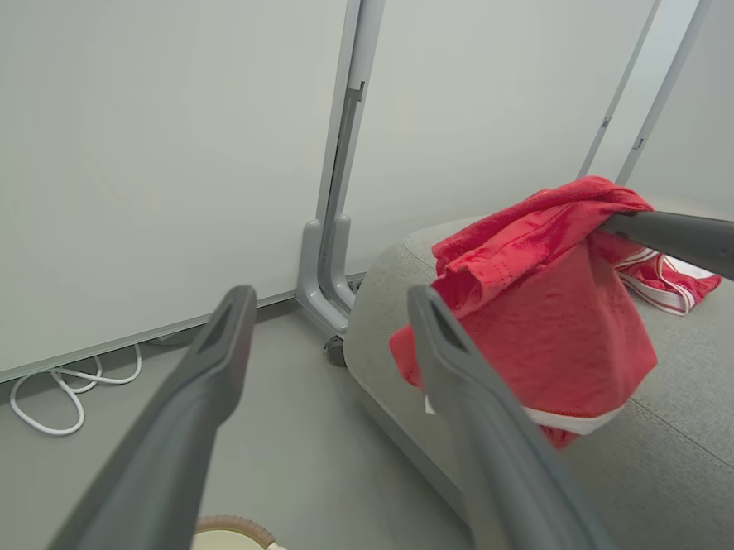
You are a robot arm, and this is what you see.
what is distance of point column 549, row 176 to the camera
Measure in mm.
1354
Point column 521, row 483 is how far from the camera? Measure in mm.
58
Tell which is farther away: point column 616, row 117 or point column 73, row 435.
point column 616, row 117
